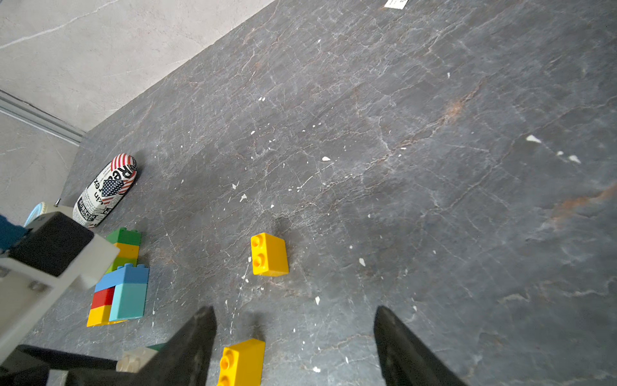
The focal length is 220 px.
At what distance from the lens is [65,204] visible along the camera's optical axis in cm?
51.2

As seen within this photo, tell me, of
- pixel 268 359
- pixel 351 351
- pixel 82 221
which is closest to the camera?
pixel 351 351

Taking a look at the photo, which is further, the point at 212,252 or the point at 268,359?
the point at 212,252

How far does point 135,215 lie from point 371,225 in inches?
14.81

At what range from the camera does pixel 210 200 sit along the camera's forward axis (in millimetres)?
295

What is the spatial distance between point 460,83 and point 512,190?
0.334 feet

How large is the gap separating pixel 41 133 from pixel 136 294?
25.35 inches

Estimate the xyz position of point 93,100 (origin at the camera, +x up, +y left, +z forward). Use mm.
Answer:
(228, 539, 570)

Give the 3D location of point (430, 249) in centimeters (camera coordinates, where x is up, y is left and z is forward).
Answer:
(-4.1, -10.4, 16.8)

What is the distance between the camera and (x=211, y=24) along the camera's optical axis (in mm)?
434

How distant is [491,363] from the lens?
135 mm

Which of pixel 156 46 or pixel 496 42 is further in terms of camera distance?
pixel 156 46

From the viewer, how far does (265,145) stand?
11.15 inches

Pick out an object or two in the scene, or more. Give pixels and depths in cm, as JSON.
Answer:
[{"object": "pouch", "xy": [105, 189], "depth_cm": 37.4}]

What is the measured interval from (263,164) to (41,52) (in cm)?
60.1

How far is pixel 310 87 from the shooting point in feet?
0.93

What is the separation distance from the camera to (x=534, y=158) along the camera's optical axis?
0.16 meters

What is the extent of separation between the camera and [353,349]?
0.17m
